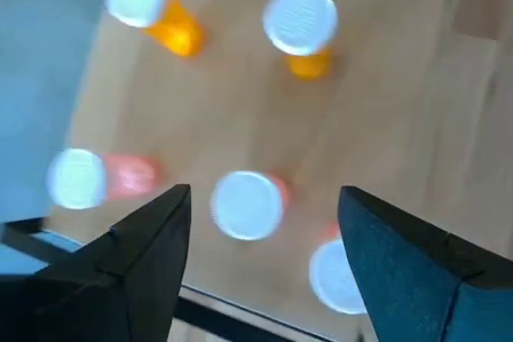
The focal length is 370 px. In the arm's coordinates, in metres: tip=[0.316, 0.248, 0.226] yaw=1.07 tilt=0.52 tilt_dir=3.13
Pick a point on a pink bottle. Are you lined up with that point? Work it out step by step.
Pink bottle: pixel (247, 205)
Where the gripper would land: (303, 193)
Offset right in the image: about -0.016 m
Offset up in the image: about -0.003 m
Image right, in the arm's axes = (cos(yaw), sin(yaw)) = (cos(1.07), sin(1.07)) = (0.480, 0.877)
Image up, in the arm's axes = (-sin(yaw), cos(yaw)) = (-0.877, 0.480)
Move = offset right * image right + offset up * image up = -0.016 * (0.480, 0.877) + (-0.003) * (-0.877, 0.480) = (-0.005, -0.015) m
New position = tip + move = (0.316, 0.248) + (-0.005, -0.015) = (0.311, 0.233) m
Length of the move = sqrt((-0.005)^2 + (-0.015)^2) = 0.016 m
Lined up (within 0.02 m)? 0.016 < 0.02, so yes
